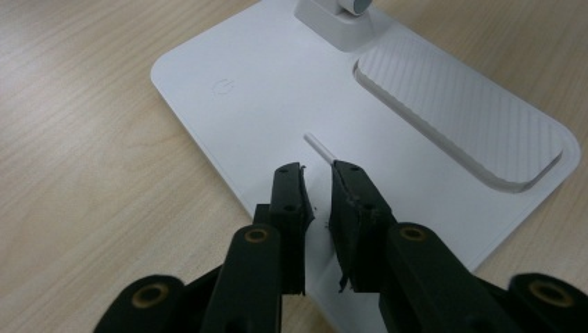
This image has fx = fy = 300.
Operator: What is the depth separation between pixel column 431, row 163 and the power symbol at pixel column 223, row 83, the farther of the two, in mm?
Robot: Approximately 26 mm.
Operator: What is the Euclidean distance between the power symbol at pixel column 223, row 83 and the thin white stick at pixel column 316, row 147, in mm?
Robot: Approximately 58 mm.
Operator: Need depth of the thin white stick at pixel column 316, row 147 from the camera. Give it in mm.
Robot: Approximately 128 mm.
Operator: Check whether the distance from the camera to pixel column 445, row 233 is below 83 mm. Write 1 for yes and 0 for no.
Robot: 0
Operator: What's the spatial distance between pixel column 431, row 163 and pixel column 309, row 160, in mm?
Robot: Approximately 50 mm.
Operator: How far is pixel column 269, row 282 from me, looking through this camera, in mm?
Robot: Approximately 55 mm.
Operator: the depth at pixel column 269, row 31, in mm?
Robot: Approximately 163 mm.
